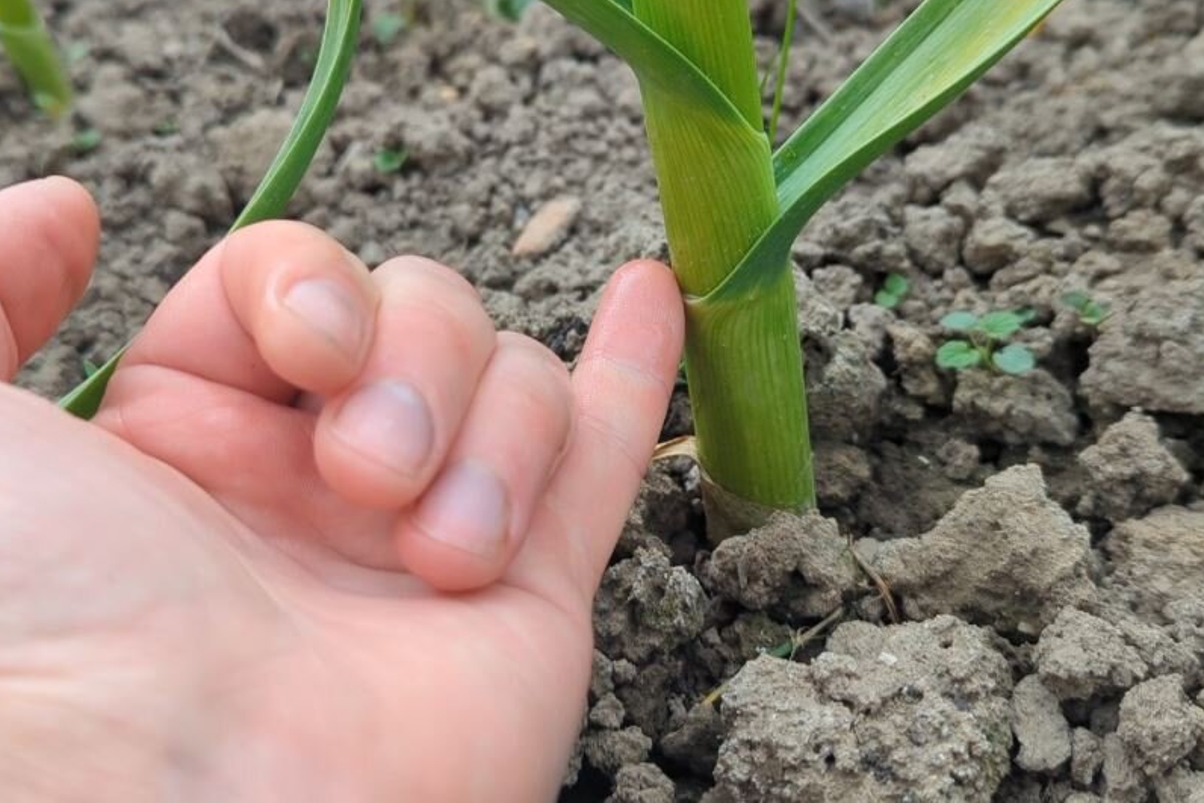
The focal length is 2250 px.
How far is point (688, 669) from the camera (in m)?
0.442
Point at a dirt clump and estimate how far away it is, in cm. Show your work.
Position in the image: (994, 558)
Edges: (881, 575), (1089, 543)
Size in pixels = sqrt((1089 - 881)**2 + (575 - 543)**2) = 210 px
Real size ~ 4.1 cm
Depth = focal length * real size / size in pixels = 2250 * 4.1 / 210 = 43.9 cm
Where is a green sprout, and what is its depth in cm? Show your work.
Position in the image: (985, 342)
Edges: (940, 345), (1030, 351)
Size in pixels = sqrt((1030 - 940)**2 + (351 - 345)**2) = 90 px
Real size ~ 2.0 cm
Depth = focal length * real size / size in pixels = 2250 * 2.0 / 90 = 50.0 cm
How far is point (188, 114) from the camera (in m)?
0.617
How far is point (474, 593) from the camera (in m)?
0.388
